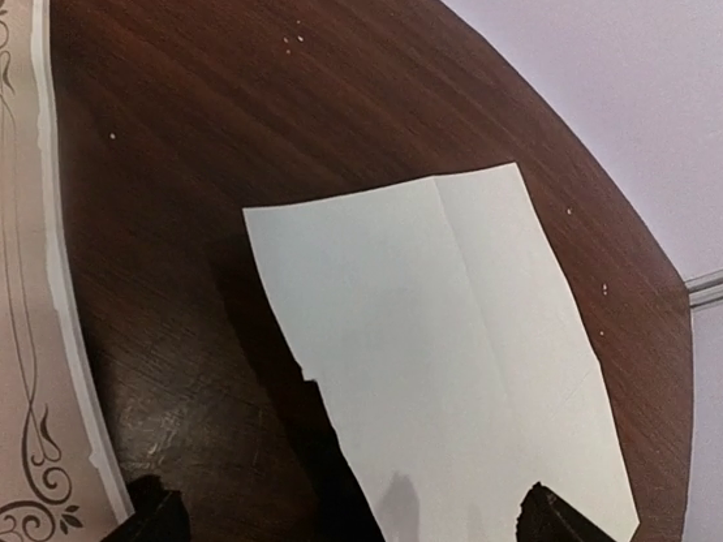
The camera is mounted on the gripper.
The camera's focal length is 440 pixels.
From the camera, how far is the surface at (202, 278)?
1) 0.27m 2) 0.13m
2) 0.13m

The surface at (137, 533) — depth?
1) 0.07m 2) 0.03m
1) 0.07m

What's the distance from my viewpoint to the surface at (166, 76)?
1) 0.48m 2) 0.26m 3) 0.07m 4) 0.14m
4) 0.14m

Find the depth of the surface at (1, 385).
1) 0.08m 2) 0.04m
1) 0.08m

Do you think the surface at (545, 451) or the surface at (287, 197) is closer to the camera?
1) the surface at (545, 451) 2) the surface at (287, 197)
2) the surface at (287, 197)

Depth reading at the surface at (691, 362)?
1) 0.21m 2) 0.37m
2) 0.37m

Estimate, in the real 3D scene, the distance from the surface at (1, 385) to the surface at (137, 533).
1) 0.10m 2) 0.06m
2) 0.06m

